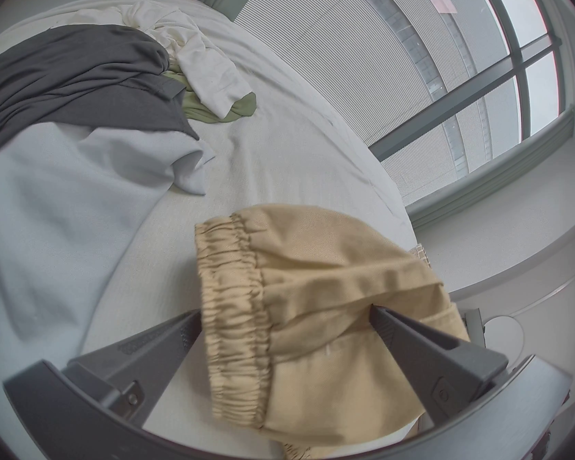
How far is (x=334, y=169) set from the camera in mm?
404

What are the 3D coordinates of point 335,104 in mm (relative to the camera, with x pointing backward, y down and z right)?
(-1027, -851, 332)

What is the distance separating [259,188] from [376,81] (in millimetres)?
1286

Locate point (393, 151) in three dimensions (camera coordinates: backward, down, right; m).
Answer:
(-1.167, -0.593, 0.814)

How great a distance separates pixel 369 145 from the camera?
127.3cm

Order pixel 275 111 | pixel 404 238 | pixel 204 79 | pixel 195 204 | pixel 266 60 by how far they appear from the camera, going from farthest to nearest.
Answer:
pixel 404 238
pixel 266 60
pixel 275 111
pixel 204 79
pixel 195 204

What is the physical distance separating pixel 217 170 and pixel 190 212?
2.38 inches

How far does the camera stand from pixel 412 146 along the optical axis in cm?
111.2

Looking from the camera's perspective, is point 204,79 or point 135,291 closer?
point 135,291

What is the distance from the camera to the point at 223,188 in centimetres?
17.4

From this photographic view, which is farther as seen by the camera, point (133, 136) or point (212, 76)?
point (212, 76)

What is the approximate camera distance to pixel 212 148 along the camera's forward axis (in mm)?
183

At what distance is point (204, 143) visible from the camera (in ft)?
0.562

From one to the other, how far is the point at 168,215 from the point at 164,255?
0.034 m

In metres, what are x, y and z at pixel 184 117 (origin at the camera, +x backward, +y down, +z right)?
(-0.148, -0.117, -0.107)

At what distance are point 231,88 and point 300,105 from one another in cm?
29.7

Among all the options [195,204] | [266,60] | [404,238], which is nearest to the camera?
[195,204]

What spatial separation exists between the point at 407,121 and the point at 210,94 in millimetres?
1488

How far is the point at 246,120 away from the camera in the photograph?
25.0cm

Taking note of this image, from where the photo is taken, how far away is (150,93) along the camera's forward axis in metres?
0.111

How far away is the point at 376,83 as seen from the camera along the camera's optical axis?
2.862 feet

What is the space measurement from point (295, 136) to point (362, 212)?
237mm
